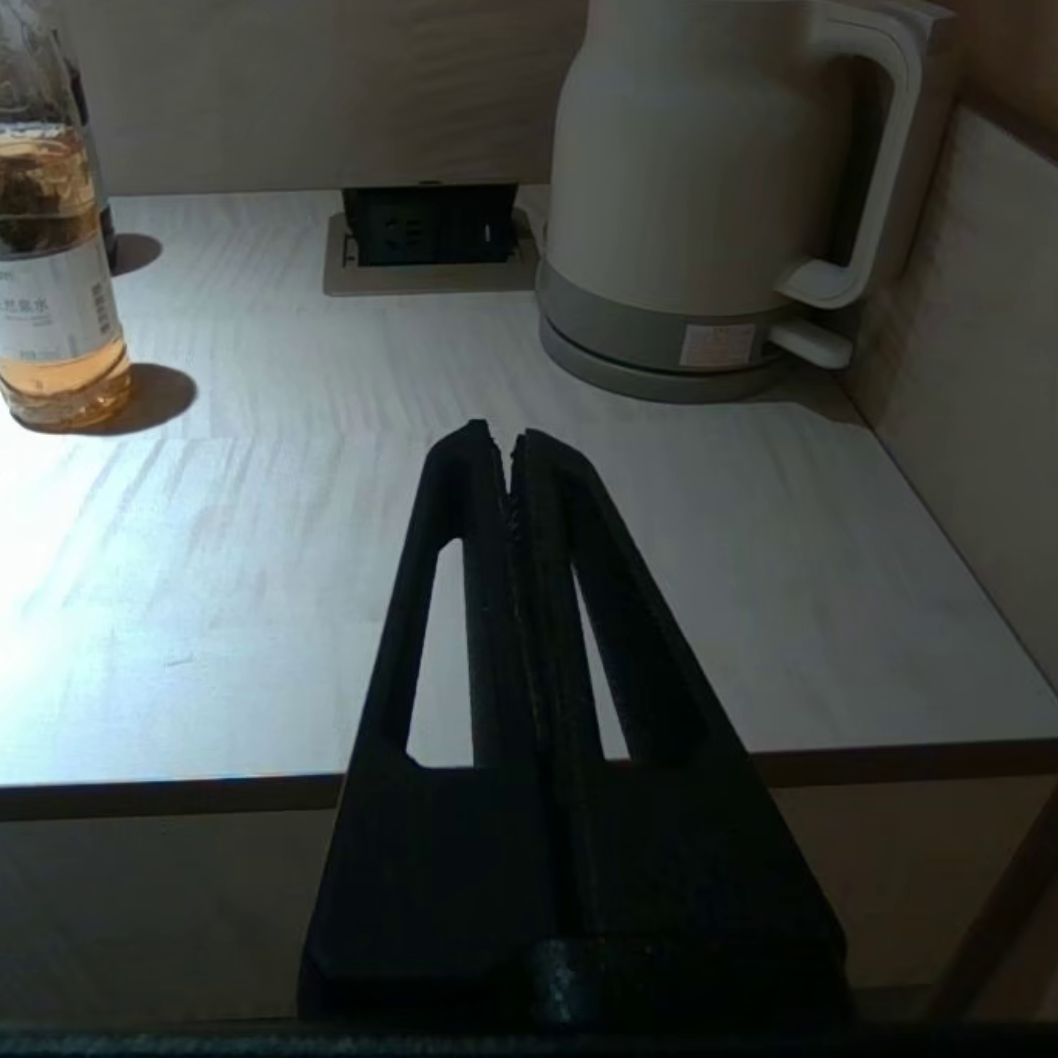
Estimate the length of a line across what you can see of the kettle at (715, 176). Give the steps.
Physical size: about 16.7 cm
Edges: (554, 147), (916, 214)
Size in pixels = sqrt((916 - 554)^2 + (214 - 147)^2) = 368 px
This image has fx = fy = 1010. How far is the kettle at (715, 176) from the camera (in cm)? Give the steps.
Distance = focal length * physical size / size in pixels = 1010 * 16.7 / 368 = 45.8 cm
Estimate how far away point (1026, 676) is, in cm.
35.9
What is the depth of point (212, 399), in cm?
51.0
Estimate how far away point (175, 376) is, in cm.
52.8
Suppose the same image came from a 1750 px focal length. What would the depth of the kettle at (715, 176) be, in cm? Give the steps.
Distance = focal length * physical size / size in pixels = 1750 * 16.7 / 368 = 79.4 cm
